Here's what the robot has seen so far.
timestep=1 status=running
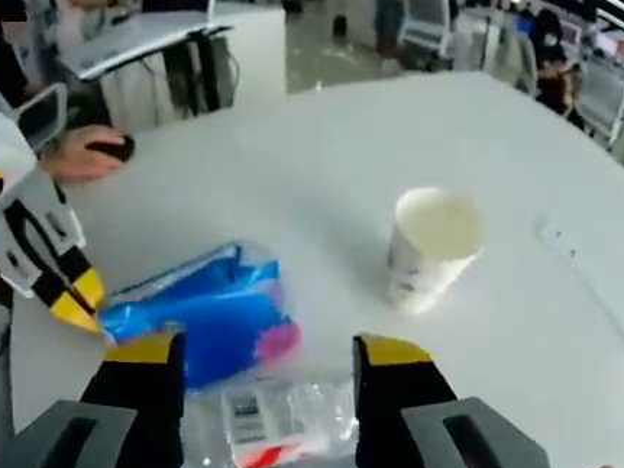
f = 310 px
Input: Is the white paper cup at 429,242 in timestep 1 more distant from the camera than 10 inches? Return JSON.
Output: {"estimate": false}
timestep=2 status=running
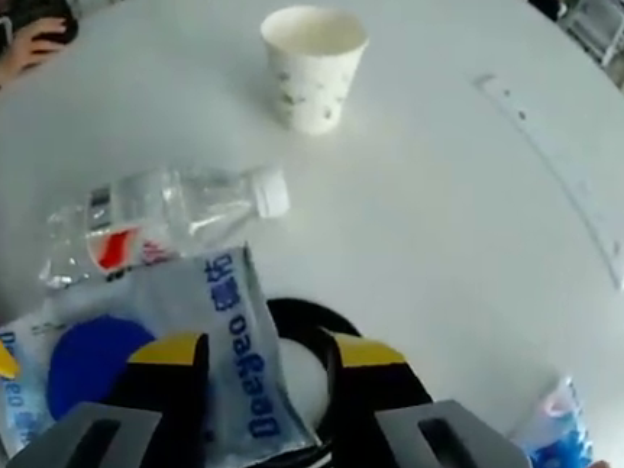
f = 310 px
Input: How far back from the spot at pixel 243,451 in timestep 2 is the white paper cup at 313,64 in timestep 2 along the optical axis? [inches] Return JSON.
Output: {"estimate_in": 2.1}
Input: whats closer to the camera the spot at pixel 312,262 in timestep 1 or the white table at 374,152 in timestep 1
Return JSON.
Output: {"estimate": "spot at pixel 312,262 in timestep 1"}
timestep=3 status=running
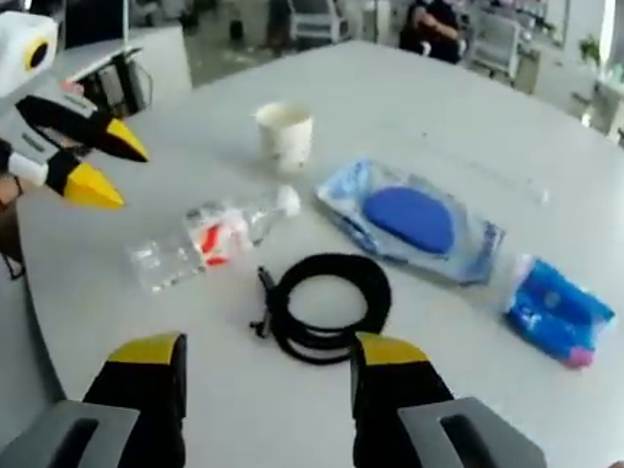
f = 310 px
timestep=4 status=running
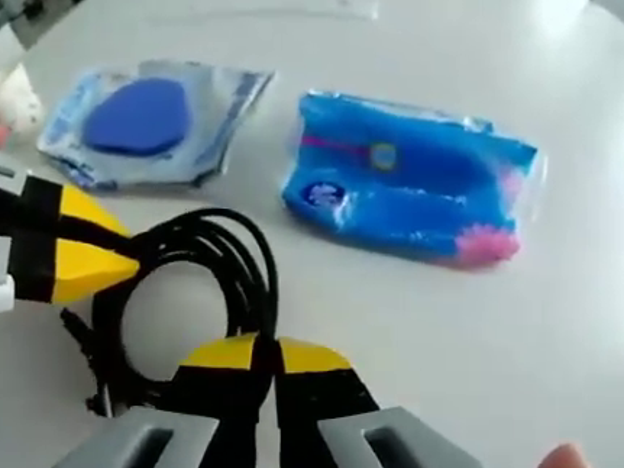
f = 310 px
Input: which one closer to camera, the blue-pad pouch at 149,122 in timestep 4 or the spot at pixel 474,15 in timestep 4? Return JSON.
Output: {"estimate": "blue-pad pouch at 149,122 in timestep 4"}
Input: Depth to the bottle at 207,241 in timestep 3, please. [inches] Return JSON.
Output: {"estimate_in": 10.0}
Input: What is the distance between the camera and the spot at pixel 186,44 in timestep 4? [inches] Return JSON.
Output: {"estimate_in": 10.1}
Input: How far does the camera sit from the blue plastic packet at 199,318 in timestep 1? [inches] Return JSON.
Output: {"estimate_in": 7.4}
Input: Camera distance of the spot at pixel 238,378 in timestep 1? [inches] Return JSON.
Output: {"estimate_in": 7.7}
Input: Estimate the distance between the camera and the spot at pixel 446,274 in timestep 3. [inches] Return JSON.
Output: {"estimate_in": 10.8}
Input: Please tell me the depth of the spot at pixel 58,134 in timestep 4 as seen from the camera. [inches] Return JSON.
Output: {"estimate_in": 7.7}
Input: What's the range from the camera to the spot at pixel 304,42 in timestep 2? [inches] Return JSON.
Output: {"estimate_in": 7.7}
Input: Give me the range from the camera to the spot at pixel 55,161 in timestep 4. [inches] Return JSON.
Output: {"estimate_in": 7.5}
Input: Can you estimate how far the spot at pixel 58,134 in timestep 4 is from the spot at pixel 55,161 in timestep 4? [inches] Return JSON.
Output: {"estimate_in": 1.1}
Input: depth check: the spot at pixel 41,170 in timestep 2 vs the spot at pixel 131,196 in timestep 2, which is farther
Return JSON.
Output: {"estimate": "spot at pixel 41,170 in timestep 2"}
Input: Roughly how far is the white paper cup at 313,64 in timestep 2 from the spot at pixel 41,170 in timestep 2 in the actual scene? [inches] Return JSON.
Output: {"estimate_in": 10.2}
